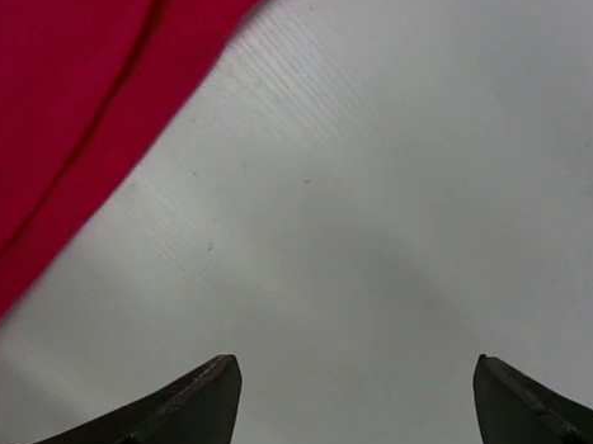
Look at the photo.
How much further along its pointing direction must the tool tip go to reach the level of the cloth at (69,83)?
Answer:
6.7 in
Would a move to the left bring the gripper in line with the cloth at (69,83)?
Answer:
yes
